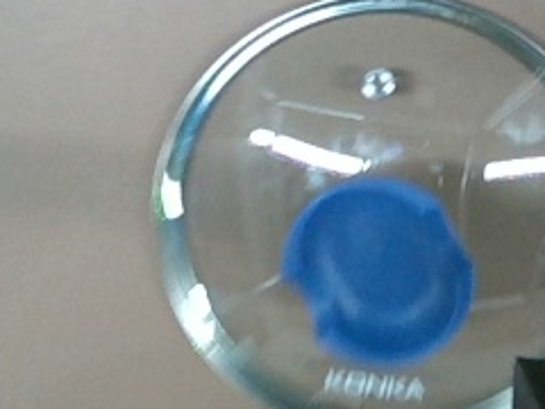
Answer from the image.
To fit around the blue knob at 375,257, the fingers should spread 5.3 centimeters.
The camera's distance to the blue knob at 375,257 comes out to 27.4 centimeters.
